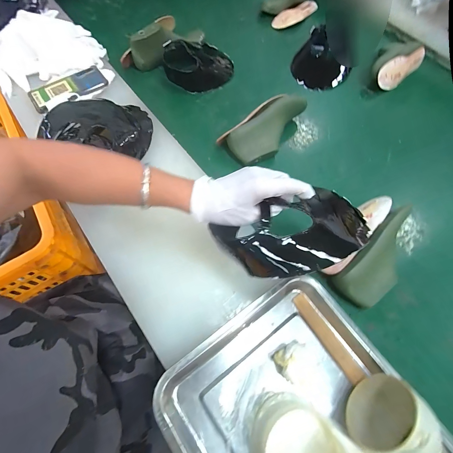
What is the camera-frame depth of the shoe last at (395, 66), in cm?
68.3
